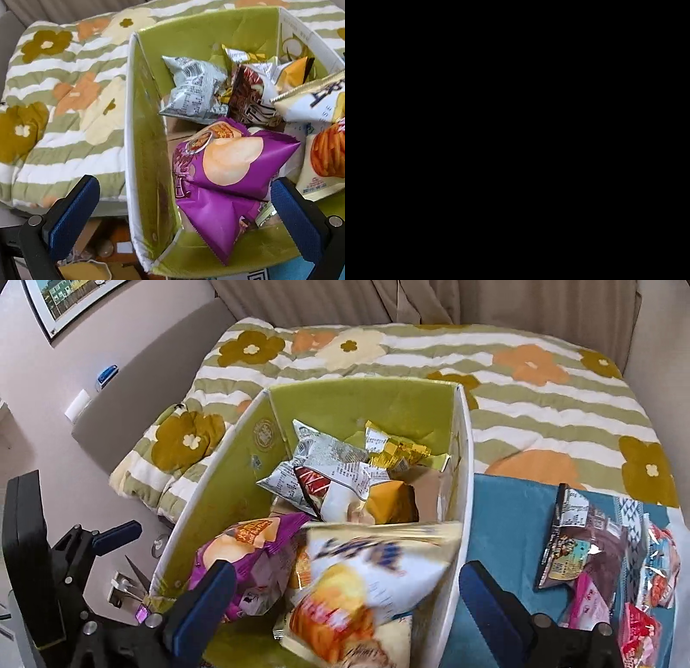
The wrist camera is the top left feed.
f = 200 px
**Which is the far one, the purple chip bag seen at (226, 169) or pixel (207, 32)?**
pixel (207, 32)

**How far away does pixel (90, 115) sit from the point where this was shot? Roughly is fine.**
64 centimeters

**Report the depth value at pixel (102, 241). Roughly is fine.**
93 centimeters

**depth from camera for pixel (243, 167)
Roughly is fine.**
13 centimeters

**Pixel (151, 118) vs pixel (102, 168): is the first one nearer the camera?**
yes

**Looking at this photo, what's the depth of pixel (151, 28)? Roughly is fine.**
27 centimeters

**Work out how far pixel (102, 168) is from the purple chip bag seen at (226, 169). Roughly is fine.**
44 centimeters

